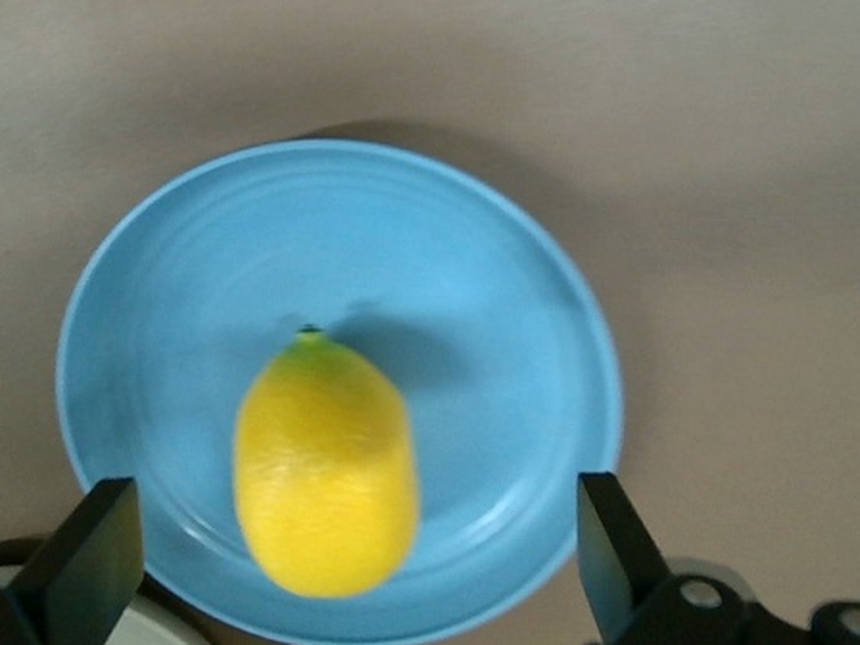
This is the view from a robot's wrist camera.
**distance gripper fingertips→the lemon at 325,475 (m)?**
0.062 m

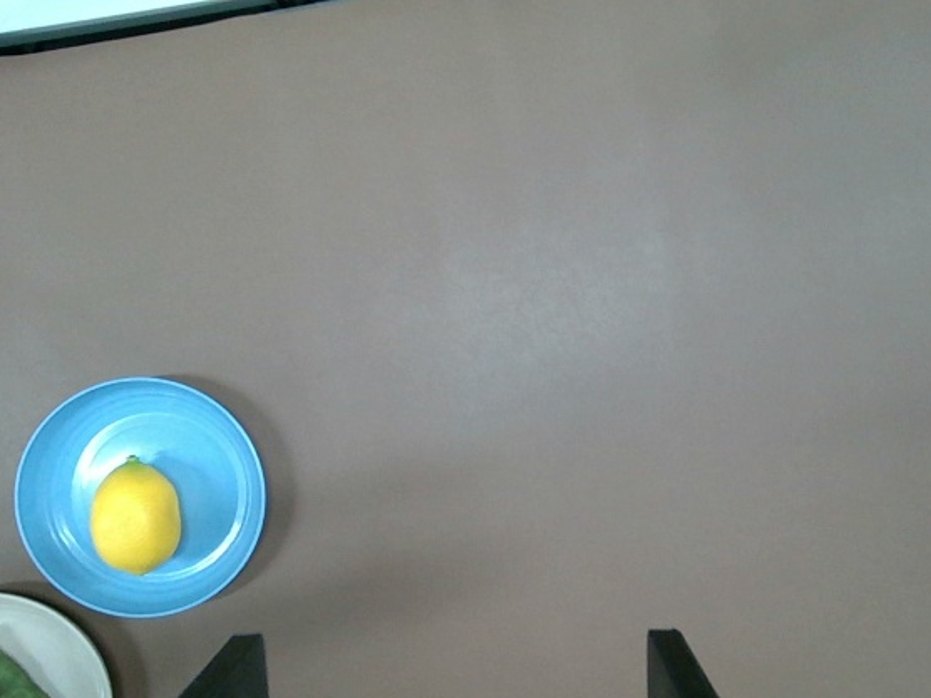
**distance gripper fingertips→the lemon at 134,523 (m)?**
0.422 m

